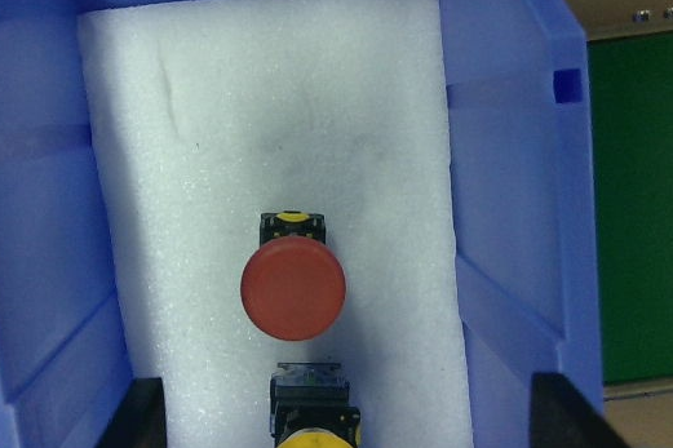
- jaws-to-bin at [9, 187] translation (metres; use signs: + is left and down and forward): (+0.113, -0.048, +0.053)
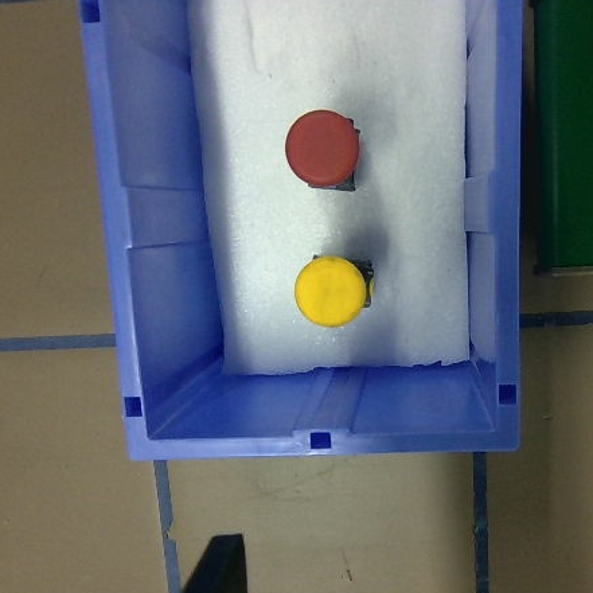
- jaws-to-red button at [322, 148] translation (metres; positive means left and down and forward): (+0.045, -0.129, +0.172)
